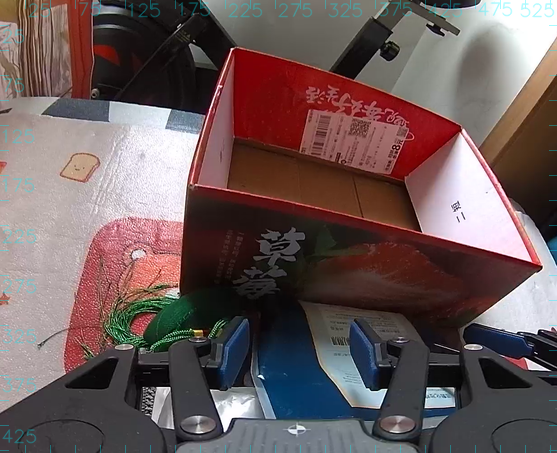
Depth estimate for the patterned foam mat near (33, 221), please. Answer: The camera sees the patterned foam mat near (33, 221) at a depth of 269 mm.
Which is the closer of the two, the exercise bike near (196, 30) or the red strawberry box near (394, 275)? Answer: The exercise bike near (196, 30) and the red strawberry box near (394, 275) differ in depth, and the closer of them is the red strawberry box.
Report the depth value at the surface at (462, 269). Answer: The camera sees the surface at (462, 269) at a depth of 236 mm.
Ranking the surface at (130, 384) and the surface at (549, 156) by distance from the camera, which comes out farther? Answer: Of the surface at (130, 384) and the surface at (549, 156), the one with the larger depth is the surface at (549, 156).
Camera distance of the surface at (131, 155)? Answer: The z-distance from the camera to the surface at (131, 155) is 363 mm.
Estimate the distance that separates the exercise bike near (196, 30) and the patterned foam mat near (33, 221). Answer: Taking depth into account, the exercise bike near (196, 30) and the patterned foam mat near (33, 221) are 618 mm apart.
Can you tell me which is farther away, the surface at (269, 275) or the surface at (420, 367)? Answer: Checking the surface at (269, 275) against the surface at (420, 367), the farther from the camera turns out to be the surface at (269, 275).
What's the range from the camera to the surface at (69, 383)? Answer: The distance from the camera to the surface at (69, 383) comes out to 69 mm.
